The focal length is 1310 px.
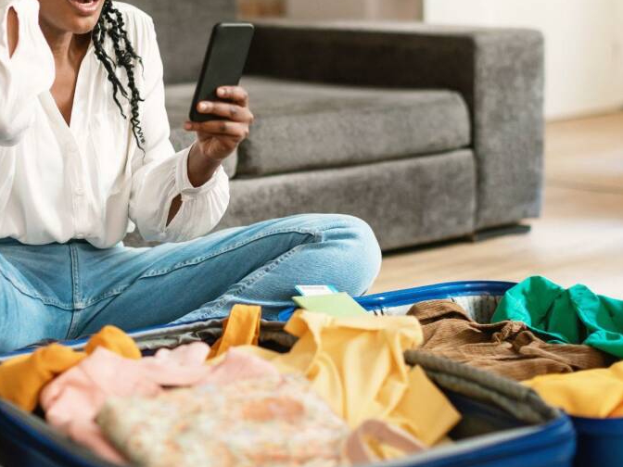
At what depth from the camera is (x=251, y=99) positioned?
10.9 feet

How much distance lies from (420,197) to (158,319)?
4.65 ft

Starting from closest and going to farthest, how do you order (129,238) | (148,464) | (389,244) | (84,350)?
(148,464), (84,350), (129,238), (389,244)

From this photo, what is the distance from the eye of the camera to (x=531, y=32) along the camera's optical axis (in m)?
3.49

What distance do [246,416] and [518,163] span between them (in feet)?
7.29

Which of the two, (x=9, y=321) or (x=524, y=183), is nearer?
(x=9, y=321)

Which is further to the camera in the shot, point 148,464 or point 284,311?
point 284,311

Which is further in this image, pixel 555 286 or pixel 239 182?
pixel 239 182

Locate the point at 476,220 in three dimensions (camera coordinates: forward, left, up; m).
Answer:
(3.45, -0.44, 0.04)

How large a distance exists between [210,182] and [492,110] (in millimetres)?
1631

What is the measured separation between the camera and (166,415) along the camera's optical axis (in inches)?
55.0

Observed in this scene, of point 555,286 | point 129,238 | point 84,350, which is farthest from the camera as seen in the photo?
point 129,238

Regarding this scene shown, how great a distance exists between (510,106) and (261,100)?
0.67 m

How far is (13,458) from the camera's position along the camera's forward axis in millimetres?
1522

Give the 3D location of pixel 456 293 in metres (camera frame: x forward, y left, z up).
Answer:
(2.06, -0.23, -0.09)

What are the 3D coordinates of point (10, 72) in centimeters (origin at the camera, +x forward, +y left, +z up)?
(169, 39, 21)

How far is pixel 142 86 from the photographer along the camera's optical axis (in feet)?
6.67

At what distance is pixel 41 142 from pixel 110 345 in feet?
1.32

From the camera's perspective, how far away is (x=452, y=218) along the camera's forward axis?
11.1 feet

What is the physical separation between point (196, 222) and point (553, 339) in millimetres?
561

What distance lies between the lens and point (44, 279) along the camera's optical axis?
193cm

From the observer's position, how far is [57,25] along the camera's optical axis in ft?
6.28

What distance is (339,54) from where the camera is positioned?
374cm
